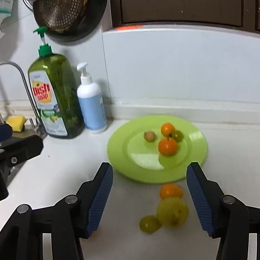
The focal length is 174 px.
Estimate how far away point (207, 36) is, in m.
0.362
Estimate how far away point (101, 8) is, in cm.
33.8
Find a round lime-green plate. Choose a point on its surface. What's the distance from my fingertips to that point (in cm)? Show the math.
Where the fingertips would meet: pixel (150, 167), depth ≈ 12.9 cm
Round lime-green plate: pixel (119, 151), depth ≈ 37.4 cm
Forward = object depth − fingertip depth = 37.4 − 12.9 = 24.5 cm
Right of the fingertips ≈ -6.7 cm
Down from the fingertips ≈ 3.4 cm
Distance = √(forward² + right² + down²) = √(24.5² + (-6.7)² + 3.4²) = 25.6 cm
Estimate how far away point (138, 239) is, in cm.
21.9
